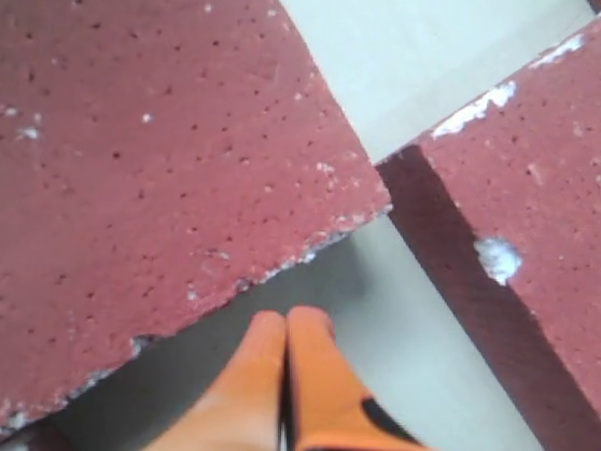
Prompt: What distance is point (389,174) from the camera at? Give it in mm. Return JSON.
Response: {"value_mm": 175}

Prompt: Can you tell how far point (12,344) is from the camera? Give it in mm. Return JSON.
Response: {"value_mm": 124}

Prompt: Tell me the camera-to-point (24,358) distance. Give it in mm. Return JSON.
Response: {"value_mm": 124}

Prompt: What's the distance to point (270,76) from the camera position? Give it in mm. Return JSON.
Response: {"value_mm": 138}

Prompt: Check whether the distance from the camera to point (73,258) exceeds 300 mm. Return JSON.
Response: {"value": false}

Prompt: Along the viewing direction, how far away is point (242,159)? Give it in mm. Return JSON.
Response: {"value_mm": 136}

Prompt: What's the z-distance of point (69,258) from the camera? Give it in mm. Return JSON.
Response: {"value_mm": 128}

